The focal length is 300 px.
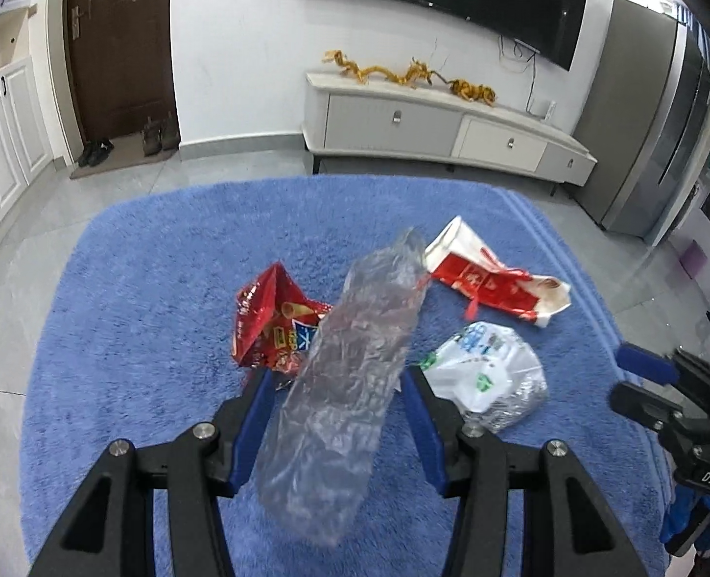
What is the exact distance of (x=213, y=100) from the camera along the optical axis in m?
1.04

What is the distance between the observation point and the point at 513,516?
0.437ft

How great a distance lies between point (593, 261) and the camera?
121.9cm

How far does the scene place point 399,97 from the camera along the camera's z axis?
97.7 cm

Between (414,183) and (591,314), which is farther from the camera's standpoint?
(414,183)

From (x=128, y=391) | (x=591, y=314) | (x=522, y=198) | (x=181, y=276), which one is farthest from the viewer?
(x=522, y=198)

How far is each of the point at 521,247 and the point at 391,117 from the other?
0.97 m

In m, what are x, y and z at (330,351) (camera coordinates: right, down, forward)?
(-0.012, 0.030, 0.139)

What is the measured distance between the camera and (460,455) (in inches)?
2.77

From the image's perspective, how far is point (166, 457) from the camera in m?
0.06

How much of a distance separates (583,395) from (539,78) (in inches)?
73.76

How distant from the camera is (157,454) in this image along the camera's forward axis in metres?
0.06

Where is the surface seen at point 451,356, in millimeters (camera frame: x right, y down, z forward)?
(55, 39, 163)

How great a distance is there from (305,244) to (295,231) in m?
0.02

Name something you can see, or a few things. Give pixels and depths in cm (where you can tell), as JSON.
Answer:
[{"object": "blue fuzzy cloth", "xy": [147, 307], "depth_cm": 19.2}, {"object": "brown door", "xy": [118, 52]}, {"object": "crumpled clear plastic bottle", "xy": [353, 371]}, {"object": "white TV cabinet", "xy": [441, 126], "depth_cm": 111.2}, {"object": "red snack bag", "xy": [270, 326], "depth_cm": 15.8}, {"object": "white crumpled plastic bag", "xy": [485, 371]}]

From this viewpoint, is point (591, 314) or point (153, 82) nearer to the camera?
point (591, 314)

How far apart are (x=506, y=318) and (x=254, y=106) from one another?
53.37 inches

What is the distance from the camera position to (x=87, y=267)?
20.4 centimetres
